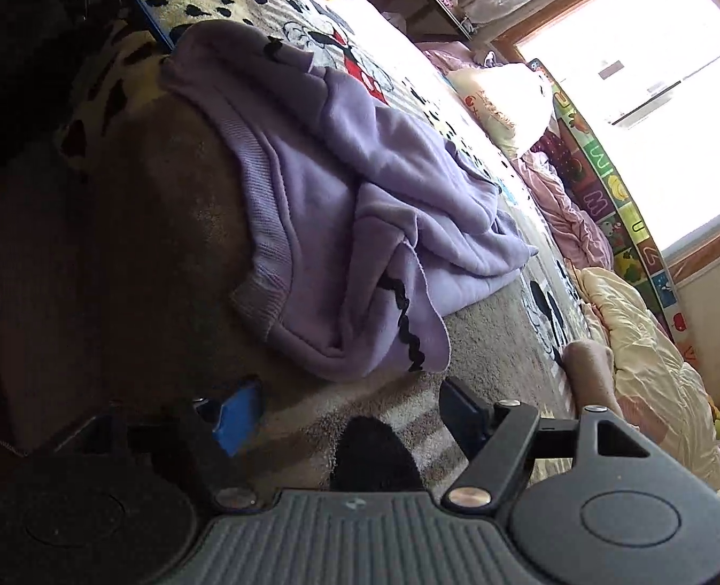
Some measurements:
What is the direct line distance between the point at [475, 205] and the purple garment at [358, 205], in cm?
Around 13.6 cm.
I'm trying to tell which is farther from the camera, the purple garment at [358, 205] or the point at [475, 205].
The point at [475, 205].
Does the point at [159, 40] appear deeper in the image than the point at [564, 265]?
No.
